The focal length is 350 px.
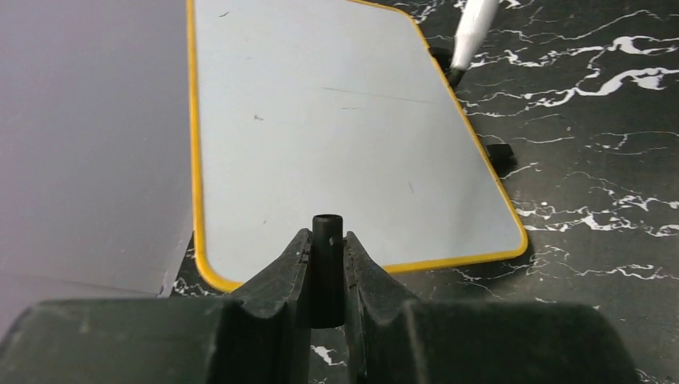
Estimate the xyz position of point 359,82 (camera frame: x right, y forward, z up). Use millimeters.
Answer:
(26, 345, 112)

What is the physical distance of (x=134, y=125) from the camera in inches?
22.86

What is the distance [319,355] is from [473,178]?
26.9 cm

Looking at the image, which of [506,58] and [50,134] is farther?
[50,134]

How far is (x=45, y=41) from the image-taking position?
0.482m

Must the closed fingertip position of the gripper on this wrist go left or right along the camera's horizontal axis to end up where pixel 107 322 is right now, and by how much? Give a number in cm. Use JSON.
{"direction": "left", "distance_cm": 1.8}

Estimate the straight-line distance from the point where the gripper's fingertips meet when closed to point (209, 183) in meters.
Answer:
0.117

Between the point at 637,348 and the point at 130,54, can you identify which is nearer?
the point at 637,348

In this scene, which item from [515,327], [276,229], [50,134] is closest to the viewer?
[515,327]

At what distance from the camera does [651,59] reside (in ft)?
1.039

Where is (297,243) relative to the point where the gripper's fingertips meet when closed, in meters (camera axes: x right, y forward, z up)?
(-0.010, -0.030, 0.001)

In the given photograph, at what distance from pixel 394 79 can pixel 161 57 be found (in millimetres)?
454

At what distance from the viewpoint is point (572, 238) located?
1.003ft

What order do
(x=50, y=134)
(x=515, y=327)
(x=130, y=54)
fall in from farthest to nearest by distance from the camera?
1. (x=130, y=54)
2. (x=50, y=134)
3. (x=515, y=327)

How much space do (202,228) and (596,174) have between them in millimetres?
337

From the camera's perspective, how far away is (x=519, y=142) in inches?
14.20

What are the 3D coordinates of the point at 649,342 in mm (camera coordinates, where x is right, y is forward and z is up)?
(238, 257, -110)

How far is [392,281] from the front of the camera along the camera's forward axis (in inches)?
3.43

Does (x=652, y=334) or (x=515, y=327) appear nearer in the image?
(x=515, y=327)

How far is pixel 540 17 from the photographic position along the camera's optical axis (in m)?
0.392

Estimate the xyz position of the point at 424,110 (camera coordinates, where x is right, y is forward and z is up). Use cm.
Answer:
(9.5, 35.9, 8.9)

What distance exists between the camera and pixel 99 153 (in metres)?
0.546

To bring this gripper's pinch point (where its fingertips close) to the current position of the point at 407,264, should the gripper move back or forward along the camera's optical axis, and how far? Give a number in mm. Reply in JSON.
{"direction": "forward", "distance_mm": 102}

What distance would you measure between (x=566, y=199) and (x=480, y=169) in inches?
3.19

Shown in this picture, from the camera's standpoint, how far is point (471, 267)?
0.347m

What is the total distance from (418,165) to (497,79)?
6.97 inches

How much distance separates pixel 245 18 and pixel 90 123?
356 millimetres
